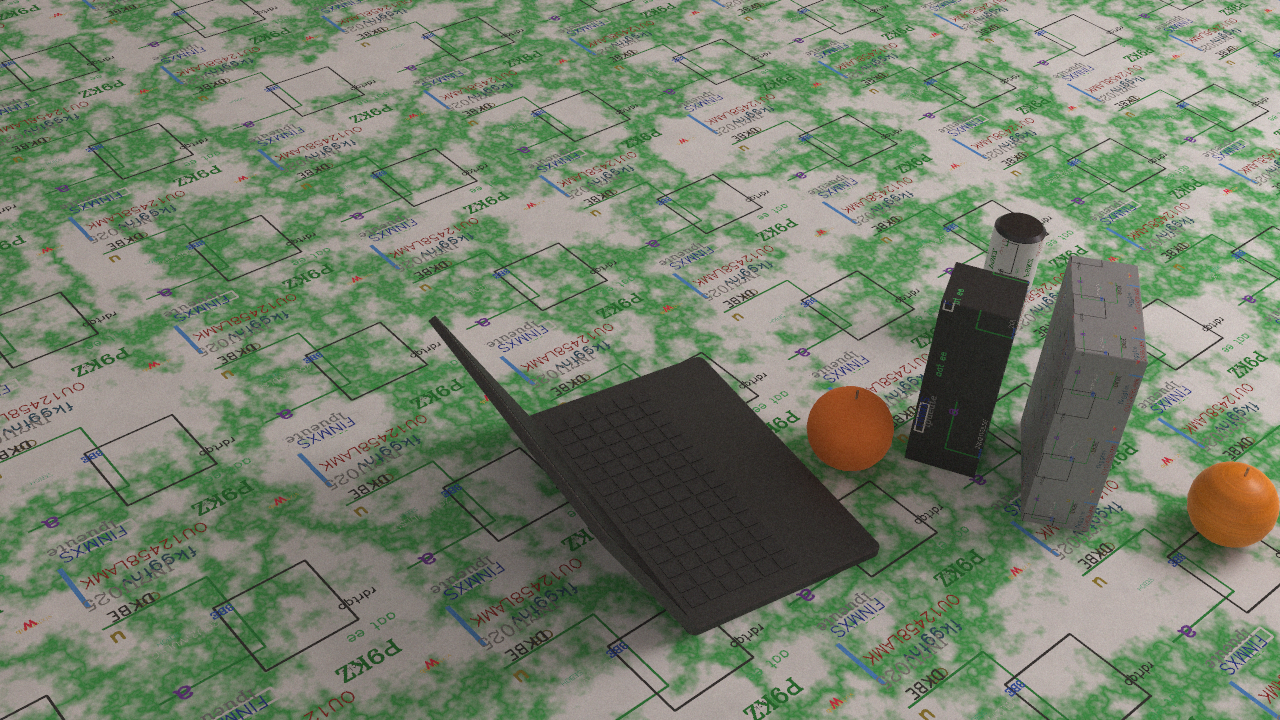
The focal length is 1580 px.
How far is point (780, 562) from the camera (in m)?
1.404
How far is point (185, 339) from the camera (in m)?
1.605
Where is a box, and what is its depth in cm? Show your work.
Pixel: (1082, 392)
Endpoints: (1045, 524), (1122, 263)
Apparent size = sqrt((1122 - 1045)^2 + (524 - 263)^2) = 272 px
Real size: about 25.2 cm
Depth = focal length * real size / apparent size = 1580 * 25.2 / 272 = 146.4 cm
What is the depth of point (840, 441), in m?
1.470
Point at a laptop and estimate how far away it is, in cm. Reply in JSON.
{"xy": [687, 489], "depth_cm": 146.8}
